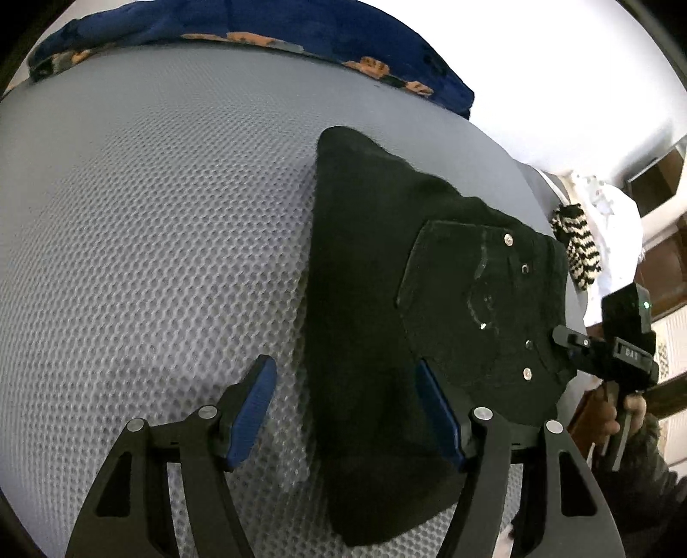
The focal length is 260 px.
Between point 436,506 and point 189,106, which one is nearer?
point 436,506

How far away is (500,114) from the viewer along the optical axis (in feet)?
1.53

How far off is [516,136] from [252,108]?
28.30 inches

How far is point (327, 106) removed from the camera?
0.731ft

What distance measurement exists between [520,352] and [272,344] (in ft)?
0.58

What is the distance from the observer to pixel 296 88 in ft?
0.71

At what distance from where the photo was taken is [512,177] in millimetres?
428

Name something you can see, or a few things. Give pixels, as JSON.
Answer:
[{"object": "grey mesh bed", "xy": [150, 241]}]

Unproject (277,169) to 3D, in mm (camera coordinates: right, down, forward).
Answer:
(-45, -83, 164)

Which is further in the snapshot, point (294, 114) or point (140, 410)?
point (294, 114)

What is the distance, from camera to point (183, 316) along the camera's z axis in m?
0.11

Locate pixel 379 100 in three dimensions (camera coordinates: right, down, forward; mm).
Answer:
(48, -250, 282)

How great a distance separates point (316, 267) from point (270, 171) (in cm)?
8.2

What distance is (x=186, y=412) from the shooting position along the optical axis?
9.3 centimetres

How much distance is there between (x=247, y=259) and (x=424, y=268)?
0.09m

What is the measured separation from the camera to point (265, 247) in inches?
5.51

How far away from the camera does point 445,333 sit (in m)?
0.14
